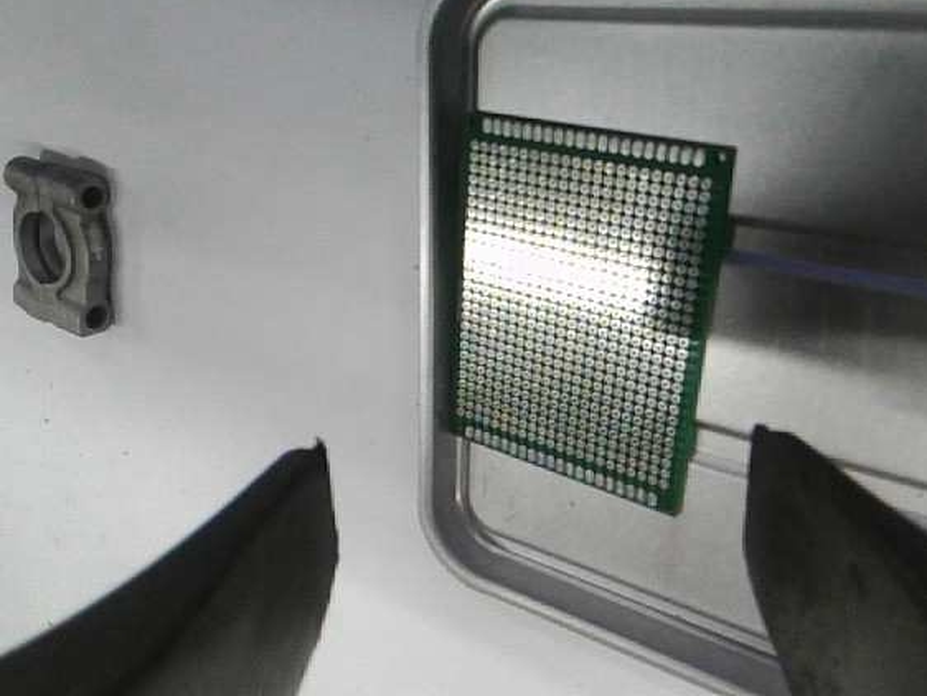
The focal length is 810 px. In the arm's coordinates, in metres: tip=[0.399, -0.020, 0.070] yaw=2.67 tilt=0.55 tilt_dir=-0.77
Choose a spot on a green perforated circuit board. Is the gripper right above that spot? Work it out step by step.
Green perforated circuit board: at (599, 230)
Going straight down, the gripper lands at: (688, 381)
Gap right in the image: about -0.019 m
Gap up in the image: about 0.031 m
Image right, in the arm's axes = (cos(yaw), sin(yaw)) = (cos(2.67), sin(2.67)) = (-0.891, 0.454)
Image up, in the arm's axes = (-sin(yaw), cos(yaw)) = (-0.454, -0.891)
Move = gap right * image right + gap up * image up = -0.019 * (-0.891, 0.454) + 0.031 * (-0.454, -0.891) = (0.003, -0.036) m
Target = tip + move = (0.399, -0.020) + (0.003, -0.036) = (0.402, -0.056) m
Distance to move = sqrt(0.003^2 + (-0.036)^2) = 0.036 m
Lined up (within 0.02 m)? 0.036 >= 0.02, so no
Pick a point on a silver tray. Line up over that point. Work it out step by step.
Silver tray: at (878, 86)
Going straight down, the gripper lands at: (688, 381)
Gap right in the image: about 0.033 m
Gap up in the image: about 0.057 m
Image right, in the arm's axes = (cos(yaw), sin(yaw)) = (cos(2.67), sin(2.67)) = (-0.891, 0.454)
Image up, in the arm's axes = (-sin(yaw), cos(yaw)) = (-0.454, -0.891)
Move = gap right * image right + gap up * image up = 0.033 * (-0.891, 0.454) + 0.057 * (-0.454, -0.891) = (-0.055, -0.036) m
Target = tip + move = (0.399, -0.020) + (-0.055, -0.036) = (0.344, -0.056) m
Distance to move = sqrt((-0.055)^2 + (-0.036)^2) = 0.066 m
Lined up before the move (within 0.02 m)? 0.066 >= 0.02, so no
